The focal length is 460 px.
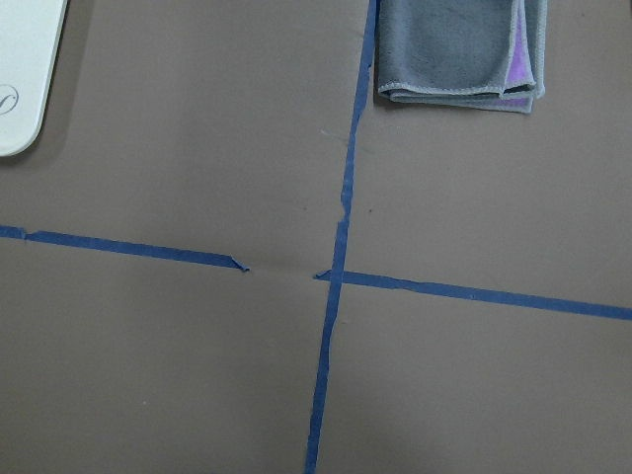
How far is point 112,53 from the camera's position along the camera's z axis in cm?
39.3

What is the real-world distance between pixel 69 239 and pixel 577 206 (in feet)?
1.403

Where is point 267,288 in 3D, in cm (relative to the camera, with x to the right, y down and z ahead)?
(-4.2, 4.5, 38.3)

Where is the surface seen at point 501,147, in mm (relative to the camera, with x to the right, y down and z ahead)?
(154, -73, 381)

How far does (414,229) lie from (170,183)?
8.26 inches

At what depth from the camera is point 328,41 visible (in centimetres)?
38.8

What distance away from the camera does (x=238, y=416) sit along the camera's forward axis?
1.250 feet

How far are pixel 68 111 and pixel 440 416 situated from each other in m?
0.407

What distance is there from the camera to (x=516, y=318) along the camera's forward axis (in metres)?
0.377

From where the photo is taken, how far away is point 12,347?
388mm

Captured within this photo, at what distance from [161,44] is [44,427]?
0.340 meters

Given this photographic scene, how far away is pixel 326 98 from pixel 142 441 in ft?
1.076

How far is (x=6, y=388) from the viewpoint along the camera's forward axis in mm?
387

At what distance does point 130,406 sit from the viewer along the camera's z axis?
1.259ft

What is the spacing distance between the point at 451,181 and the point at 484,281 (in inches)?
3.46

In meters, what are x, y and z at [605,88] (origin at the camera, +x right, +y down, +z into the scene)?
(0.241, -0.123, 0.380)

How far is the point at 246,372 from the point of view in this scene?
0.382 meters

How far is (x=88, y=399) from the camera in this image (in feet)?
1.263
